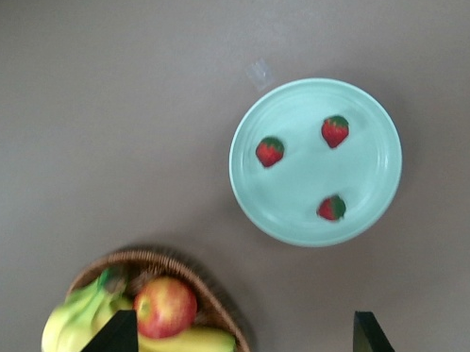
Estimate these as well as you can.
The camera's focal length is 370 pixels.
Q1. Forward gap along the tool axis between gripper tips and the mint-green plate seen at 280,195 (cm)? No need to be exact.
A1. 29

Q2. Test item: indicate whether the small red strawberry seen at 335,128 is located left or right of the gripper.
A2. right

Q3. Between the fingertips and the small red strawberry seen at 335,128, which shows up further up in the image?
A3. the small red strawberry seen at 335,128

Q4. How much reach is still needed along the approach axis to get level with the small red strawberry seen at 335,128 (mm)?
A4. 249

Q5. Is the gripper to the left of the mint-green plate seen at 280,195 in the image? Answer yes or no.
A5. yes

